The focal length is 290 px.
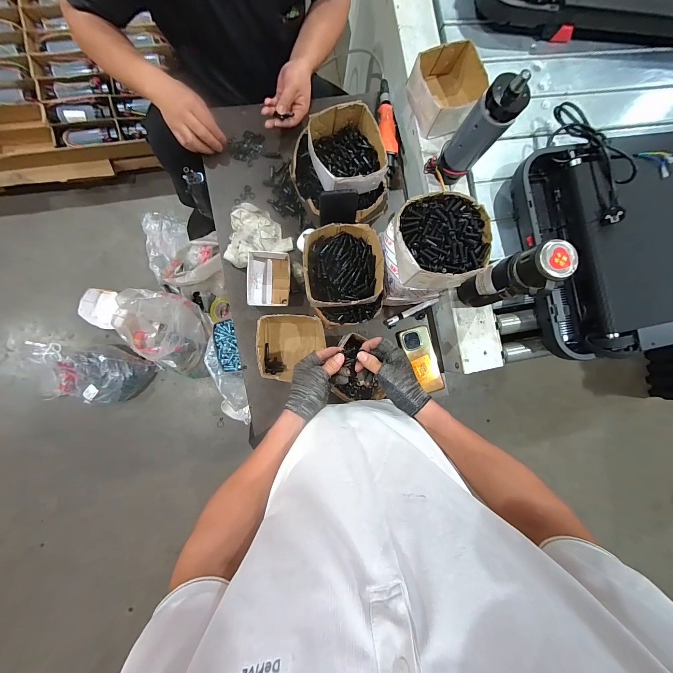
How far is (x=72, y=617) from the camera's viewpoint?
45.29 inches

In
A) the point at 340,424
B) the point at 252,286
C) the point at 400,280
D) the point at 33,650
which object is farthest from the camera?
the point at 33,650

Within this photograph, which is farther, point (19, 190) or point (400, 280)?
point (19, 190)

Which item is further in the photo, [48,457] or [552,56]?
[48,457]

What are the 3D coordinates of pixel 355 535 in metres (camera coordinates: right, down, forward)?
(0.018, 0.183, 0.263)

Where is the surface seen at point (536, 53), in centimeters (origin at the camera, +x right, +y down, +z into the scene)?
(50.3, -71.3, 71.9)

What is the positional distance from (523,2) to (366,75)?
0.457 m

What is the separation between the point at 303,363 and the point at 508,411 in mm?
1377

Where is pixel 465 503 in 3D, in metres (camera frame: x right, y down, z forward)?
(0.134, 0.173, 0.296)

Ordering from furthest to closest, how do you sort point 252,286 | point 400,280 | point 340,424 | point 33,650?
point 33,650 → point 252,286 → point 400,280 → point 340,424

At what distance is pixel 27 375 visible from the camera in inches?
48.38

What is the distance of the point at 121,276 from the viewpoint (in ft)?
4.538

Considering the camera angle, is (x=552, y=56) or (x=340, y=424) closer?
(x=340, y=424)

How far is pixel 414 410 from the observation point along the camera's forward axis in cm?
45.9

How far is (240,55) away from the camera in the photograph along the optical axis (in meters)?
0.734

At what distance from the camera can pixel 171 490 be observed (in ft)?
4.145

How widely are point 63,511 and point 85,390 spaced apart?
1.899 ft

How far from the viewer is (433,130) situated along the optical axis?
65.6cm

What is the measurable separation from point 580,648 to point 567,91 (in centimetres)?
107.4

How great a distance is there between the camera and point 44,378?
1127 millimetres

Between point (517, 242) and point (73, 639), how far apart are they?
6.860ft

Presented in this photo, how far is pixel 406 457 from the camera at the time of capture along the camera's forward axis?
35.4 centimetres

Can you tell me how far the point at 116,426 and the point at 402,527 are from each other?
1.441 m
